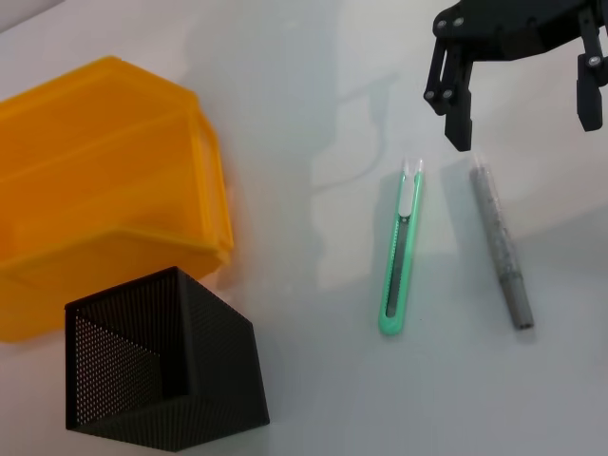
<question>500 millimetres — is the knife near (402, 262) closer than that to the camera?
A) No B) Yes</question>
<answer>B</answer>
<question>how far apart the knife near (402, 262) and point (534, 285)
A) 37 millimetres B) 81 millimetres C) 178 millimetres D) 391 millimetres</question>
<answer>B</answer>
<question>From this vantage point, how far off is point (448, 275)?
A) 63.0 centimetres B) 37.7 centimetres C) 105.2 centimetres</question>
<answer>B</answer>
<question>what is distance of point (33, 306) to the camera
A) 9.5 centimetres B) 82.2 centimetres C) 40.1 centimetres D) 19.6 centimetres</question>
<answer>C</answer>
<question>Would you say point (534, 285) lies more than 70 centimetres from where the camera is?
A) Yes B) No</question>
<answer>B</answer>
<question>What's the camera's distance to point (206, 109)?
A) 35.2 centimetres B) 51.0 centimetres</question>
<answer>B</answer>
